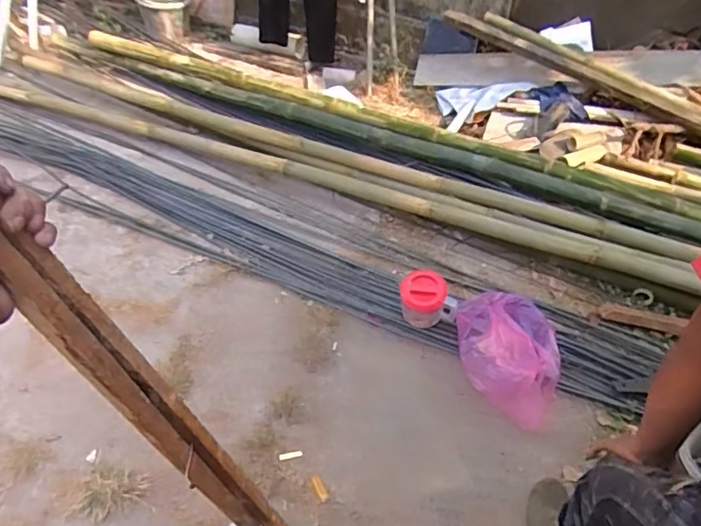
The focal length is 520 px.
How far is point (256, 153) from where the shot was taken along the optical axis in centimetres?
203.5

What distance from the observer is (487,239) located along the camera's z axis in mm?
1801

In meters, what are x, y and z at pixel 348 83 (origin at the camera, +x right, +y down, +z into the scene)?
(-0.010, -0.852, 2.485)

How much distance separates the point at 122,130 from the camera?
220.0 cm

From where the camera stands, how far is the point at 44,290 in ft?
1.455

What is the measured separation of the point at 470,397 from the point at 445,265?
0.495 metres

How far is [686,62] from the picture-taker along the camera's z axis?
1.985 m

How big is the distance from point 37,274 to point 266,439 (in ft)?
3.498

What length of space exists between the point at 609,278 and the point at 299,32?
1.913 m

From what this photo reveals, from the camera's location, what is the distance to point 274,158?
198.8 cm

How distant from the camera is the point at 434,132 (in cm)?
195.9

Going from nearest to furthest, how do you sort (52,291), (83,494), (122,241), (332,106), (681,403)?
1. (52,291)
2. (681,403)
3. (83,494)
4. (122,241)
5. (332,106)

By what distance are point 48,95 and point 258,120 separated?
994 mm

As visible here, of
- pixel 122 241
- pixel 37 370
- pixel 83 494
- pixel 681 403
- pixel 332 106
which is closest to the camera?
pixel 681 403

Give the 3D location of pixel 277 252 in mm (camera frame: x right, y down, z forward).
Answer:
(-253, -35, 1816)

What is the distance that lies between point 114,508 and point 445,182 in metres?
1.381

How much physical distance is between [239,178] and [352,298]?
28.36 inches

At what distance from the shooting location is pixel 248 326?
64.25 inches

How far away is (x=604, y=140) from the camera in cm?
198.7

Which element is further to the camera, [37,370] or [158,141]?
[158,141]

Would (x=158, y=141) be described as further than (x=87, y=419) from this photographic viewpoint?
Yes

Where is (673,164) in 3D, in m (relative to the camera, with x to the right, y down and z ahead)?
(1.218, -0.371, 1.918)

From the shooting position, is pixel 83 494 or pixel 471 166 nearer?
pixel 83 494
